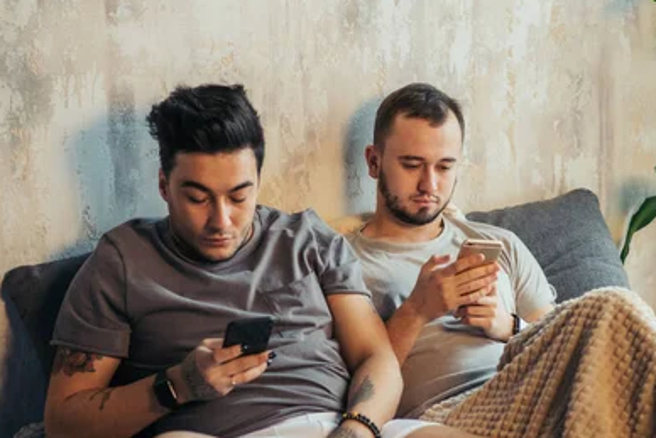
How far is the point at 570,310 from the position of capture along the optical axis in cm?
189

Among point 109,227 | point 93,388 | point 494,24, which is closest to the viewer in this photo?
point 93,388

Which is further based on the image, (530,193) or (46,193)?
(530,193)

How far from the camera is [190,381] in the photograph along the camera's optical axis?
1819 mm

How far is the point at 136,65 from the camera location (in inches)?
88.6

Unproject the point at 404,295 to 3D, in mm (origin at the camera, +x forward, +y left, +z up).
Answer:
(2301, -158, -156)

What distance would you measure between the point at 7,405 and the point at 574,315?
1108 mm

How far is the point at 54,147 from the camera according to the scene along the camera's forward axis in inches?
86.0

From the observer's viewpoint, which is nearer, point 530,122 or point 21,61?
point 21,61

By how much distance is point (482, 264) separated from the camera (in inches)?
83.9

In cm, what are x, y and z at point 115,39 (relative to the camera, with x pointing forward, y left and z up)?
(222, 41, 35)

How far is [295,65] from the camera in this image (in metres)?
2.44

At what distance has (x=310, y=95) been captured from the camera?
2470mm

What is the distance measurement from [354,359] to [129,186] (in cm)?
59

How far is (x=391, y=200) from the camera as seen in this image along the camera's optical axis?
7.69 feet

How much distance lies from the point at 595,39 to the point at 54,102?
1.41m

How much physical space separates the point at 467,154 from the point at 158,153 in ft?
2.62

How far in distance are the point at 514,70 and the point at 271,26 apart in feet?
2.27

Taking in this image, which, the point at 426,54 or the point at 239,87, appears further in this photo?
the point at 426,54

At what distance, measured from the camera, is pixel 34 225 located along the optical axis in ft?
7.17

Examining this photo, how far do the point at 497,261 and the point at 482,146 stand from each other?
52 centimetres

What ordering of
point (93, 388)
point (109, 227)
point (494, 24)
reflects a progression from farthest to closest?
1. point (494, 24)
2. point (109, 227)
3. point (93, 388)

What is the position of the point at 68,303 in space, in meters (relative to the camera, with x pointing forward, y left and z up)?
(1.96, 0.45, -0.15)
